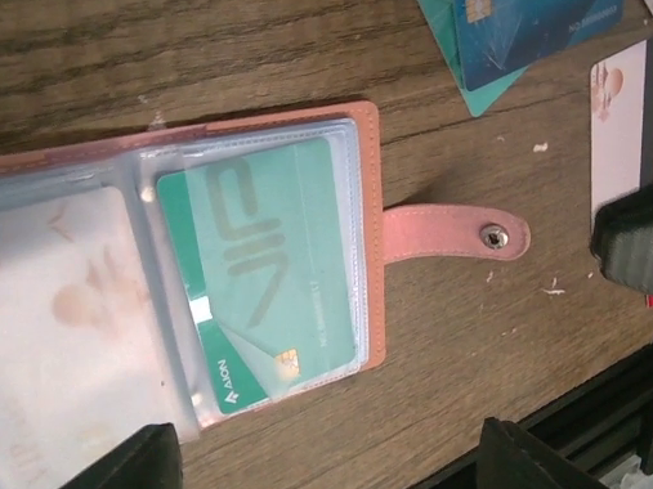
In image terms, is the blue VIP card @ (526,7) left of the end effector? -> No.
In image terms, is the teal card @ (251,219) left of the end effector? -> Yes.
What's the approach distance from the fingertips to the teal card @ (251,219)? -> Approx. 75 mm.
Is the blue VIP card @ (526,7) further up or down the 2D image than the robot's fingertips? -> In the 2D image, the blue VIP card @ (526,7) appears further up.
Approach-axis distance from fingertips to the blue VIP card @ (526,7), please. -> Looks like 135 mm.
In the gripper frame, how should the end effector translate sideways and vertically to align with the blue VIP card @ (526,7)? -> Move 72 mm right and 81 mm up.
